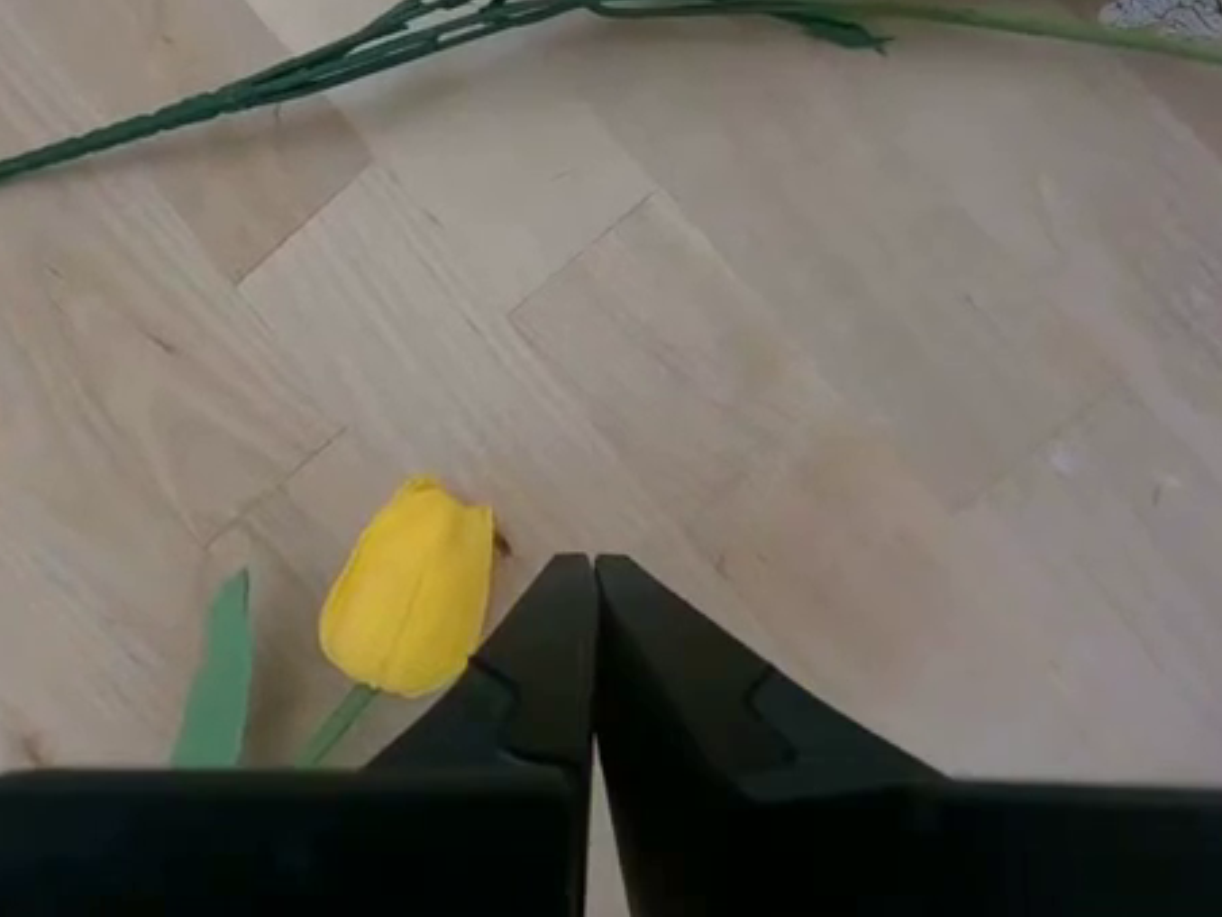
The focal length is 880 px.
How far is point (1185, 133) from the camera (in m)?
0.19
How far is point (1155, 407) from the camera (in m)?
0.18
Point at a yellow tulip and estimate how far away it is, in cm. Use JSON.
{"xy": [409, 588], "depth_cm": 17.7}
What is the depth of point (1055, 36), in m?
0.19
